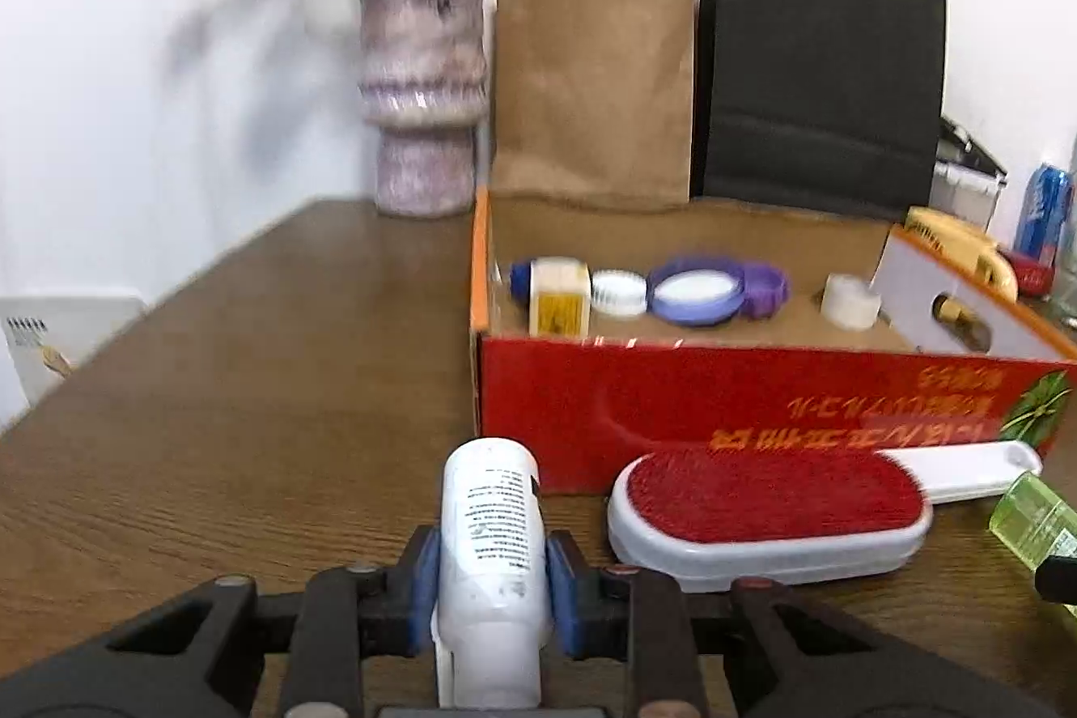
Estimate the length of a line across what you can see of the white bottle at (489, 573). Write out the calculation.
Physical size ~ 2.4 cm
Opposite edges: (438, 573), (546, 573)
Size in the image = 546 - 438 = 108 px
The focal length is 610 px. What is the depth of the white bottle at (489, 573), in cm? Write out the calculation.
Depth = focal length * physical size / size in the image = 610 * 2.4 / 108 = 13.6 cm
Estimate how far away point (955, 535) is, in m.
0.20
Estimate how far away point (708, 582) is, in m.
0.18
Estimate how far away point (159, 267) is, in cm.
79.6
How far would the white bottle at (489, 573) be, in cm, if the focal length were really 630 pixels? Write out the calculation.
Depth = focal length * physical size / size in the image = 630 * 2.4 / 108 = 14.0 cm
